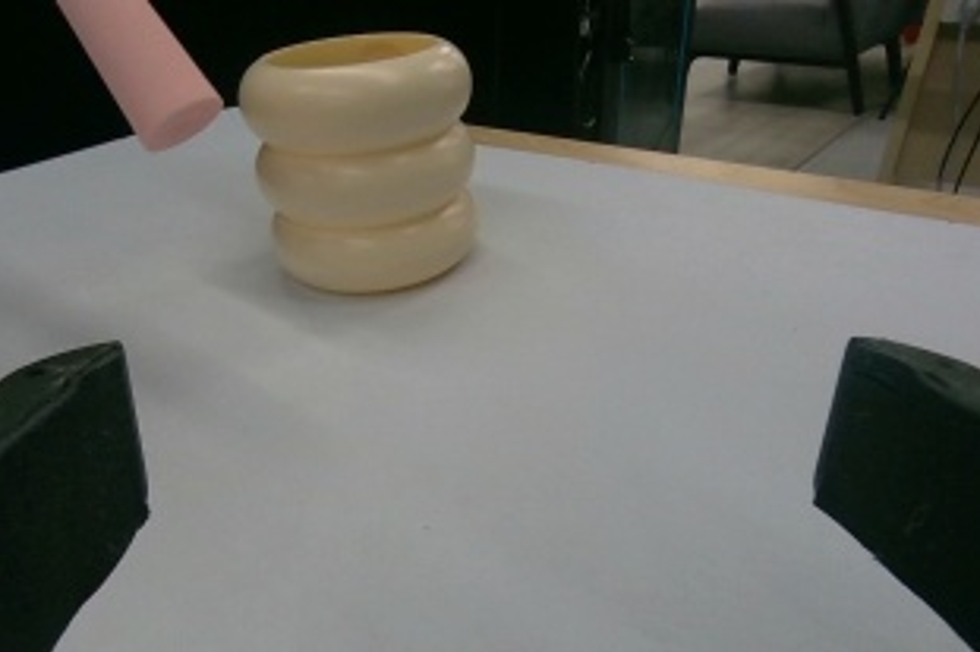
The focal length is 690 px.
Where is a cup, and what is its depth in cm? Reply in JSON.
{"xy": [373, 155], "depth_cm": 28.6}
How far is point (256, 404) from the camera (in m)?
0.26
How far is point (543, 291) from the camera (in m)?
0.31
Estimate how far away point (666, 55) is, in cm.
179.3
